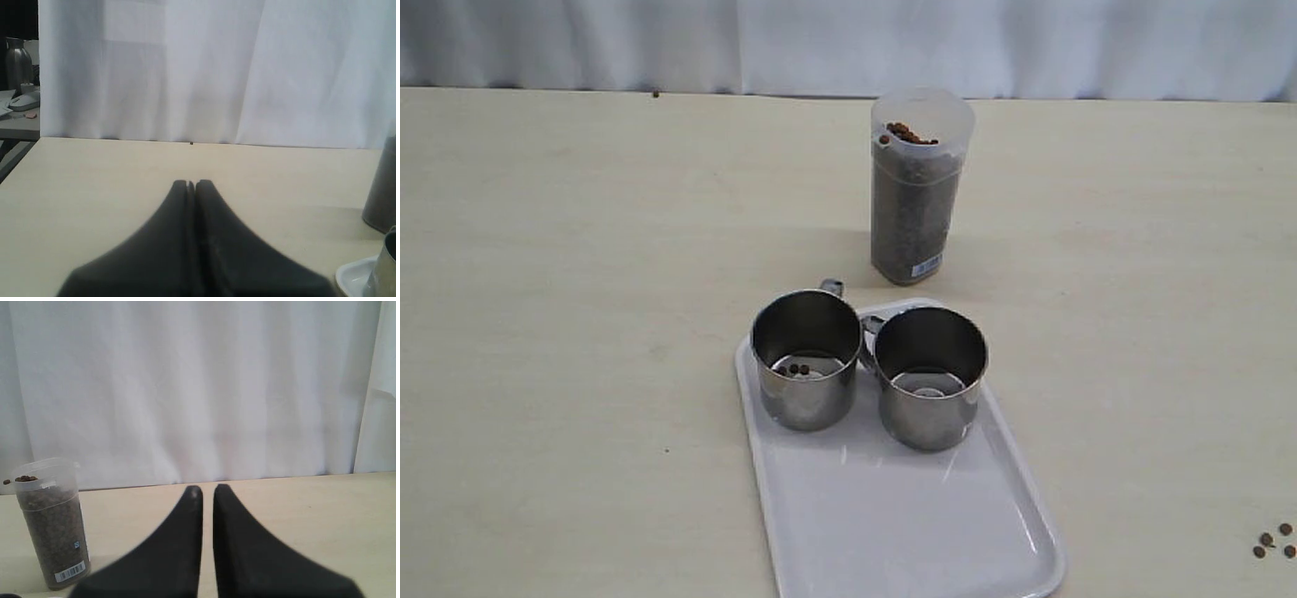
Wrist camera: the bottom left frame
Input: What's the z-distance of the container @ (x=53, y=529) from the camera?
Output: Maybe 0.404 m.
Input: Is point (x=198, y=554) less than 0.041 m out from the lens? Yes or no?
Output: no
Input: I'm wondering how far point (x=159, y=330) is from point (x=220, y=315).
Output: Estimated: 0.126 m.
